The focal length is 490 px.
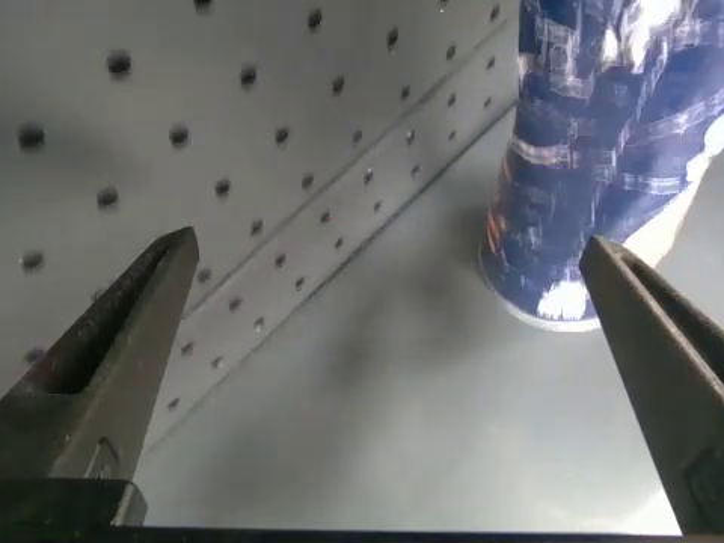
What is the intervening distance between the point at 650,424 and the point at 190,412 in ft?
0.596

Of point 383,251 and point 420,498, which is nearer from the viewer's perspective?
point 420,498

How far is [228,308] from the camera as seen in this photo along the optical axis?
0.191 meters

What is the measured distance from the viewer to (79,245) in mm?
127

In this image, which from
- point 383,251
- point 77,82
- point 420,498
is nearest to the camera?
point 77,82

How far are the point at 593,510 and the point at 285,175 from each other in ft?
0.517

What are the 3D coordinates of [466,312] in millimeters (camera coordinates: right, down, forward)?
(45, 18, 212)

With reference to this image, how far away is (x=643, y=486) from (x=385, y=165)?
0.152 metres

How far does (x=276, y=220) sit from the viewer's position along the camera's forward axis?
17.9 cm

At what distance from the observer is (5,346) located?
13.0 centimetres

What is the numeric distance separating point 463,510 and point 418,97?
15.6cm

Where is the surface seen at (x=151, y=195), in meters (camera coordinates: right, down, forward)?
(-0.058, -0.021, 0.134)

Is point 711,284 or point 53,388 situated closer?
point 53,388

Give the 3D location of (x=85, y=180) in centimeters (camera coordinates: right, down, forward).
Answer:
(-6.7, -2.2, 11.7)

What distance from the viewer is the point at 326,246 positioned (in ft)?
0.697

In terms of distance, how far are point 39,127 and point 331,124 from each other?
0.089 meters

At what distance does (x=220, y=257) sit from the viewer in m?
0.170

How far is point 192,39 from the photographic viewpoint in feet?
0.376

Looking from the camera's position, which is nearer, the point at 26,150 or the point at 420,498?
the point at 26,150

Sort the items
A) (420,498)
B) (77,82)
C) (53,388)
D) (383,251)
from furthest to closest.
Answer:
(383,251) > (420,498) > (77,82) > (53,388)

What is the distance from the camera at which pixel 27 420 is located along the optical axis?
7.2 centimetres

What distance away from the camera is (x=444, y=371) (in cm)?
20.3

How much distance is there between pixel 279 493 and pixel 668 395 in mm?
152
